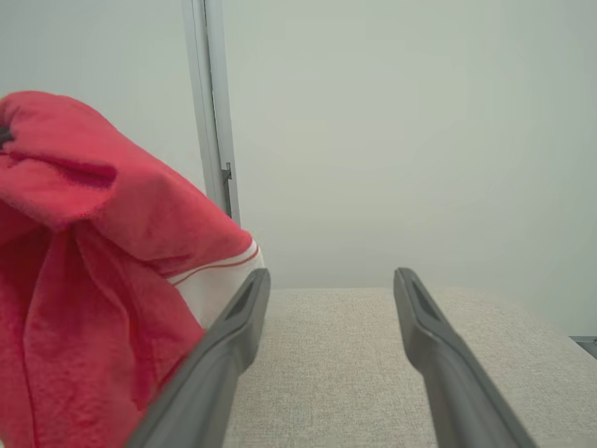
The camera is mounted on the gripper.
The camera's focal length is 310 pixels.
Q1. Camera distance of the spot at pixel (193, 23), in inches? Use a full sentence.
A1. The estimated depth of the spot at pixel (193, 23) from the camera is 24.7 inches.

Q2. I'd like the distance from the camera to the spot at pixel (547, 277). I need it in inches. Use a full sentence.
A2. The spot at pixel (547, 277) sits 27.8 inches from the camera.

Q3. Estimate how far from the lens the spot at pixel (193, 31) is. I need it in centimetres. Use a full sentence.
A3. In this image, the depth of the spot at pixel (193, 31) is roughly 63.1 centimetres.

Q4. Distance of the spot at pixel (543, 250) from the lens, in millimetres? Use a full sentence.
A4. The spot at pixel (543, 250) appears at a camera distance of 689 millimetres.

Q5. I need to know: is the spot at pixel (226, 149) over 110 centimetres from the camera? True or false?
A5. False

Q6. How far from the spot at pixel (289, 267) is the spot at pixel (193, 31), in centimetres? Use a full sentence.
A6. The real-world distance between the spot at pixel (193, 31) and the spot at pixel (289, 267) is approximately 52.1 centimetres.

